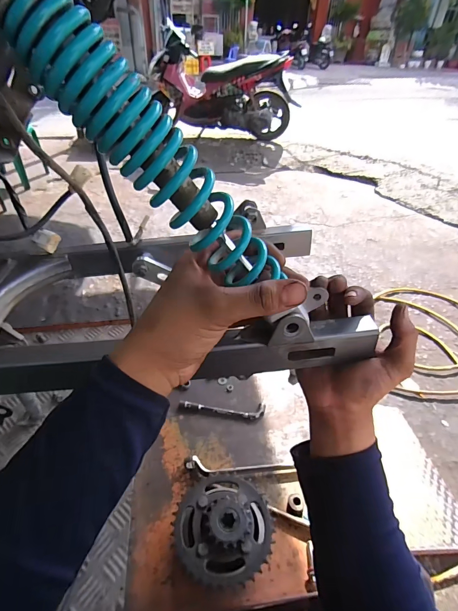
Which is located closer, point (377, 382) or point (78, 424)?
point (78, 424)

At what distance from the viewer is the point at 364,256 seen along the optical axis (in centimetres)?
206.2

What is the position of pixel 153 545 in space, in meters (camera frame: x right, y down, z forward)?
(-0.110, 0.350, 0.483)

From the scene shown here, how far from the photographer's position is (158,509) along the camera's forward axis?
0.519m

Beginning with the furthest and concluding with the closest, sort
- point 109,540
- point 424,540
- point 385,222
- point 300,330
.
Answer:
point 385,222 → point 424,540 → point 109,540 → point 300,330

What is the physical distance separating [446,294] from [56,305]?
199.2cm

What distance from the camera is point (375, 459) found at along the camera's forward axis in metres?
0.315

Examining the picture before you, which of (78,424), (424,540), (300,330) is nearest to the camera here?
(78,424)

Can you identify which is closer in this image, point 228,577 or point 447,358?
point 228,577

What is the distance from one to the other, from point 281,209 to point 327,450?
8.186 ft

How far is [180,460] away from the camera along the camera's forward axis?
0.581m

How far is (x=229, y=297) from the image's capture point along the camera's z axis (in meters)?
0.210

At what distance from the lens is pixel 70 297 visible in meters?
1.653

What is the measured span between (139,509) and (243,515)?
176mm

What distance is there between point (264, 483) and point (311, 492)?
9.70 inches

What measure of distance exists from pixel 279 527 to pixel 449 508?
684mm

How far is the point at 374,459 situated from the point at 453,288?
1.844 meters

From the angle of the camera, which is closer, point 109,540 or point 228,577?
point 228,577

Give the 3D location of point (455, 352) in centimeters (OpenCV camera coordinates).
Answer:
(95.4, 19.9, 139.3)

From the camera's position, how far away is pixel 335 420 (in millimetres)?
305

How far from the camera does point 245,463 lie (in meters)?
0.572

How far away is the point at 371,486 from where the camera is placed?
30.8cm

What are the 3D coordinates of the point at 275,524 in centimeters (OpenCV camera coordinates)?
(7.2, 33.6, 50.7)
